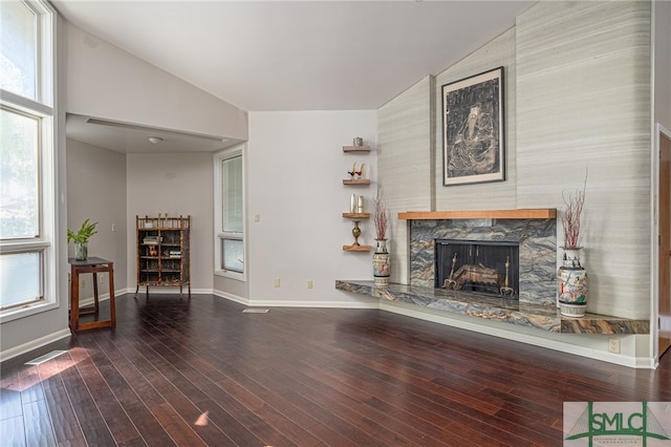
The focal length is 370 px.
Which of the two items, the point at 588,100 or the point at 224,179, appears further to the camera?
the point at 224,179

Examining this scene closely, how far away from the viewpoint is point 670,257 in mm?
3373

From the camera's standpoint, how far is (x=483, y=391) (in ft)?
8.16

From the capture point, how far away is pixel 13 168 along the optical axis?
3369mm

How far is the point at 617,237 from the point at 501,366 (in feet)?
4.57

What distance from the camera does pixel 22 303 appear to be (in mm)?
3428

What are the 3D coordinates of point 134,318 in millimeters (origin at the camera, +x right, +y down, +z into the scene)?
(-2428, 1147, 4504)

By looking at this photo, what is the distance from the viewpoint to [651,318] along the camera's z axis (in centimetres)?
291

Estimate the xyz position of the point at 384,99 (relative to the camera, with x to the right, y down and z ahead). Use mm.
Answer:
(631, -1608, 4820)

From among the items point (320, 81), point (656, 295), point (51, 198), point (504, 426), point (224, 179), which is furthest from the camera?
point (224, 179)

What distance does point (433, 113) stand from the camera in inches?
174

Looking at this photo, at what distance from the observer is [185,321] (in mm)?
4348

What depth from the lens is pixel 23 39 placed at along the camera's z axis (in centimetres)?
343

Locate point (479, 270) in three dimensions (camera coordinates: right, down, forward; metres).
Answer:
(1.58, 0.51, 4.09)

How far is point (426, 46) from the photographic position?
382cm

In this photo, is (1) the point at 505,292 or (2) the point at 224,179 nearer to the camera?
(1) the point at 505,292

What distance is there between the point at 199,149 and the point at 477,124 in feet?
13.7

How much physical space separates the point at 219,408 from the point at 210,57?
11.6 feet

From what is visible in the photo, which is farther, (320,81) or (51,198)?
(320,81)

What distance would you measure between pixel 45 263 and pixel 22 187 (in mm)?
759

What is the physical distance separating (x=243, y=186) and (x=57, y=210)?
2.23m

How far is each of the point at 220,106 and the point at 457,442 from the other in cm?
461

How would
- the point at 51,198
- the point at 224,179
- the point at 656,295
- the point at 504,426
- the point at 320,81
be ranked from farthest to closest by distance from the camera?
the point at 224,179 → the point at 320,81 → the point at 51,198 → the point at 656,295 → the point at 504,426
